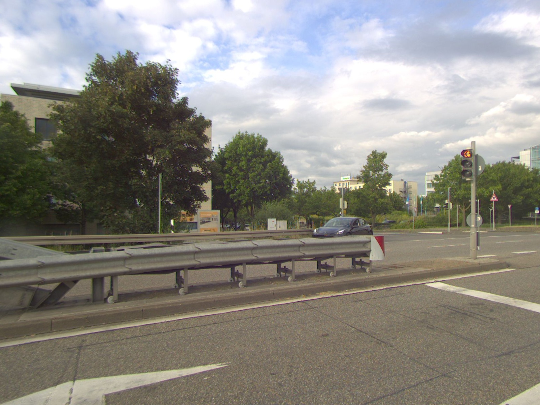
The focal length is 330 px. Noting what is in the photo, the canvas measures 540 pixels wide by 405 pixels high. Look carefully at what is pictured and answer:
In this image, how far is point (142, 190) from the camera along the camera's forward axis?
670 inches

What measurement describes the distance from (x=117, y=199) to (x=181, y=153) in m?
4.80

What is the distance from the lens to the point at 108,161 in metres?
15.8

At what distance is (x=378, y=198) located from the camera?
2085 inches

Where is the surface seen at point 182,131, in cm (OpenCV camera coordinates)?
(-404, -313, 1549)

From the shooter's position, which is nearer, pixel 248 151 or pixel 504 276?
pixel 504 276

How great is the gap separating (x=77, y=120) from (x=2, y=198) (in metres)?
10.4

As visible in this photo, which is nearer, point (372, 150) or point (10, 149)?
point (10, 149)

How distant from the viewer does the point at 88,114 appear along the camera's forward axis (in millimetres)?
14419

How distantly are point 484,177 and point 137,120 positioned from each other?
50173mm

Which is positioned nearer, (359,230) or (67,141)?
(359,230)

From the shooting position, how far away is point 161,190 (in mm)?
16652

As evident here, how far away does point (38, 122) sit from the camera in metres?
37.2

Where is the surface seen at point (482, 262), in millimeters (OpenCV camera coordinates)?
(5485, 1494, 8398)

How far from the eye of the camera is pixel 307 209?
70.8m

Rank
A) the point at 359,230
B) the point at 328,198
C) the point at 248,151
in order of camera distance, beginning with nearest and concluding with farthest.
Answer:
1. the point at 359,230
2. the point at 248,151
3. the point at 328,198

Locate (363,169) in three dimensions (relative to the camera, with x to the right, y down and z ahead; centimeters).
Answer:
(1594, -534, 5605)

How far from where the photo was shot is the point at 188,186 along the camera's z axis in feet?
60.9

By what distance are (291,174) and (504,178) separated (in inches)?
1372

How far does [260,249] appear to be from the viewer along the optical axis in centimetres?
585

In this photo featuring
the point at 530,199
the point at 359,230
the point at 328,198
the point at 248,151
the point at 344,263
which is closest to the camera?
the point at 359,230

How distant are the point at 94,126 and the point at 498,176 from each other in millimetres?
58521

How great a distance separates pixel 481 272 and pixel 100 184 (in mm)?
14928
